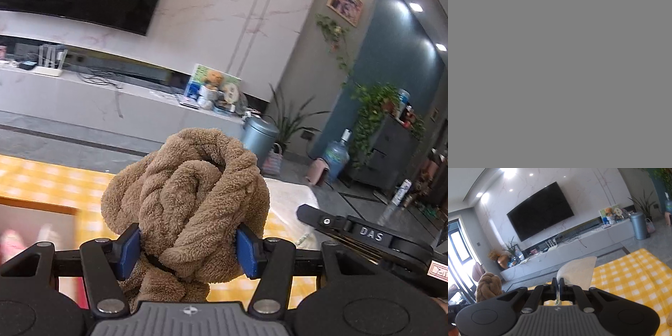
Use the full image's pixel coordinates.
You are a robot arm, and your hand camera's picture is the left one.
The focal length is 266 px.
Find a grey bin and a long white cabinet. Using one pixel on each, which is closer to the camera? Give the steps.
Grey bin: pixel (259, 138), depth ≈ 168.3 cm
Long white cabinet: pixel (21, 88), depth ≈ 134.5 cm
Depths: 134.5 < 168.3
Closer: long white cabinet
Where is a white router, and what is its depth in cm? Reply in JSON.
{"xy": [47, 65], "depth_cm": 147.9}
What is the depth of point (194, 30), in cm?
164.1
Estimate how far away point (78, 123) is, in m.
1.563
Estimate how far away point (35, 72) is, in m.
1.348
